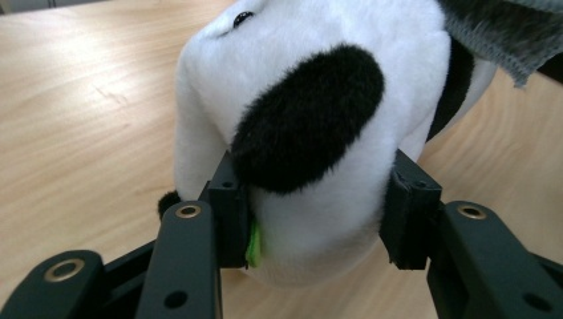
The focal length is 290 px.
Question: Does the camera see the point at (56, 158) at a greater distance than the point at (329, 76)? Answer in JSON.
Answer: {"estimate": true}

Question: which is deeper the point at (235, 106) or the point at (72, 124)
Answer in JSON.
Answer: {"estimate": "point at (72, 124)"}

Question: Which one's further back, the point at (396, 226) or the point at (462, 180)? Answer in JSON.
Answer: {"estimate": "point at (462, 180)"}

Question: Is the point at (77, 76) in excess of 56 centimetres from the lens? Answer in JSON.
Answer: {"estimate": false}

Question: Not the pixel distance, the real one: how far is the point at (235, 106) from the point at (396, 226) in centimeters? Answer in JSON.
Answer: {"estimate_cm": 6.5}

Question: Estimate, in the real 3D scene, the distance from the point at (329, 76) to the point at (72, 124). Give it in centimeters. Answer in JSON.
Answer: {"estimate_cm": 20.2}

